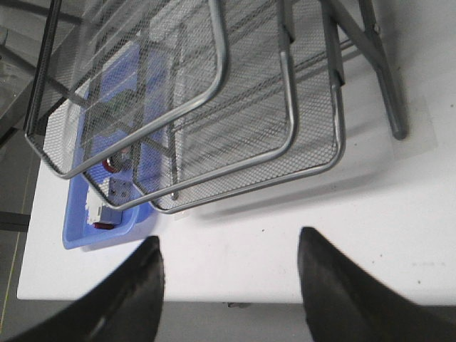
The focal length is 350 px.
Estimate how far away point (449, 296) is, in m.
0.23
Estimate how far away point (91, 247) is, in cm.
58.6
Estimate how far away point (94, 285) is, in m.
0.55
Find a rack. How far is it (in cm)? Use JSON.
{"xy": [195, 102], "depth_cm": 19.6}
